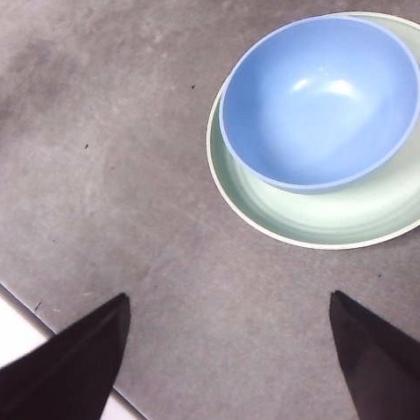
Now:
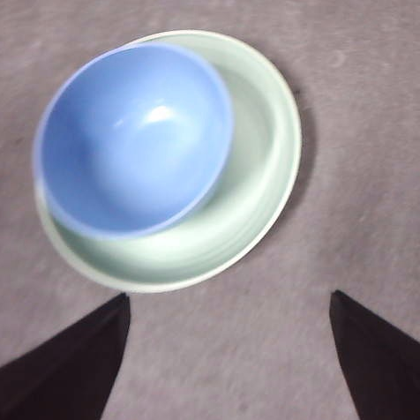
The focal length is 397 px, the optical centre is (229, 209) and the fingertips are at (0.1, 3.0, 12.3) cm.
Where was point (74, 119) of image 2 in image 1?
[256, 75]
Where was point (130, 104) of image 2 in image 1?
[309, 72]
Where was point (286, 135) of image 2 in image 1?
out of view
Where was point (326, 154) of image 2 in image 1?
out of view
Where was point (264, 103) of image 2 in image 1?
out of view
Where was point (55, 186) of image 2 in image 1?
[229, 126]
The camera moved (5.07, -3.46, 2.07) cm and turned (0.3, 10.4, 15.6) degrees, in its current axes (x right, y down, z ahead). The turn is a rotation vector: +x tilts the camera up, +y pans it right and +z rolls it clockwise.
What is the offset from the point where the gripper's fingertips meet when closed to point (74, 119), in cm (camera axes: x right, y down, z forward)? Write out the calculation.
Match in image 1: (256, 75)
Lens distortion: small
Corrected for the turn = (256, 75) rotated by (-0.3, -10.4, -15.6) degrees = (147, 83)
Parallax in x = 147 - 74 = 73 px
Pixels from centre = 147 - 229 = -82 px
Depth = (focal length * move right - pixels from centre * move ahead) / parallax = (397 * 5.07 - (-82) * 2.07) / 73 = (2012.79 - (-169.74)) / 73 = 2182.53 / 73 = 29.9 cm
Right of the camera = (x - centre x) * depth / focal length = (74 - 229) * 29.9 / 397 = -11.7 cm
Down from the camera = (y - centre y) * depth / focal length = (119 - 209) * 29.9 / 397 = -6.8 cm
From the fingertips = (right, down, depth) - fingertips = (-11.7, -6.8, 29.9) - (0.1, 3.0, 12.3) = (-11.8, -9.8, 17.6) cm
Would closing now pinch that exact spot? no
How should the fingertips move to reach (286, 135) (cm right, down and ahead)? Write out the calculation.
Match in image 1: out of view, so can't triangulate
Estimated depth ~ 28.8 cm
Right of the camera = (x - centre x) * depth / focal length = (286 - 229) * 28.8 / 397 = 4.1 cm
Down from the camera = (y - centre y) * depth / focal length = (135 - 209) * 28.8 / 397 = -5.4 cm
From the fingertips = (right, down, depth) - fingertips = (4.1, -5.4, 28.8) - (0.1, 3.0, 12.3) = (4.0, -8.4, 16.5) cm
Would closing now pinch that exact spot? no
